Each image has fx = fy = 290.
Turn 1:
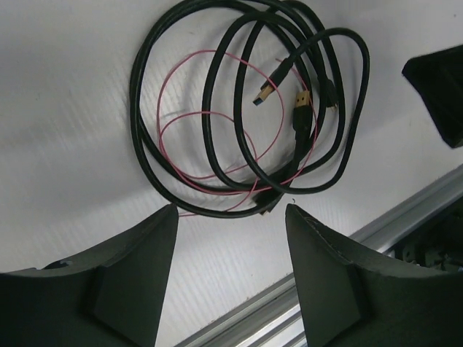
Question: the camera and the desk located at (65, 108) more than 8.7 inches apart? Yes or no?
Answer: No

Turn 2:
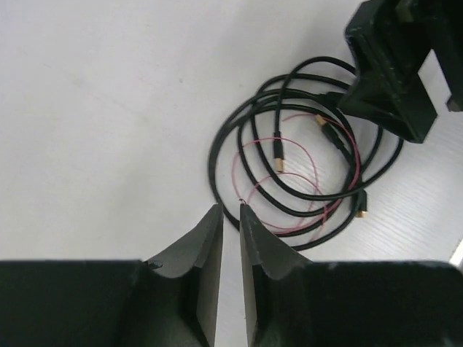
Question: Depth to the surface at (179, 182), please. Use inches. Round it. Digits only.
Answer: 12

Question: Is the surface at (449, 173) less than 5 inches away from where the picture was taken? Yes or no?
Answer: No

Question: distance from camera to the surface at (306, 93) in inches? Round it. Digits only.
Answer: 11

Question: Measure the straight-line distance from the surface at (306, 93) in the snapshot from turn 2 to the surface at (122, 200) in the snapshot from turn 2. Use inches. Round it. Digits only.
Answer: 9

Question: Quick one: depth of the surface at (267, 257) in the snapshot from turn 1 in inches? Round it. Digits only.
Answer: 10

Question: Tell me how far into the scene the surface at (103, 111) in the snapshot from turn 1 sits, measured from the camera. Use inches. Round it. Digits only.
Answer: 7

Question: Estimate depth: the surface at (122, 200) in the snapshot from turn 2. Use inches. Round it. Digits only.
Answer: 13

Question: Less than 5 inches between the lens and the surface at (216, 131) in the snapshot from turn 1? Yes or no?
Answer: No

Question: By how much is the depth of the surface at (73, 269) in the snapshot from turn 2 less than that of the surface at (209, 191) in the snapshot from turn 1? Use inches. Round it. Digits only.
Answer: 7

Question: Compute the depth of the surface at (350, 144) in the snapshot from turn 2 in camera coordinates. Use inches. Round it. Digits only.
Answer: 11

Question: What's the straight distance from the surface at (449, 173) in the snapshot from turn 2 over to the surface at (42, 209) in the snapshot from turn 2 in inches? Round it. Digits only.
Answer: 17

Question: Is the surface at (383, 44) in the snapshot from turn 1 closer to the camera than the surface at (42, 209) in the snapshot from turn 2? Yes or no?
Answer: Yes

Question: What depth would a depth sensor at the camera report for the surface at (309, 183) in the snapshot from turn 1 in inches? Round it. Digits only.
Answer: 10

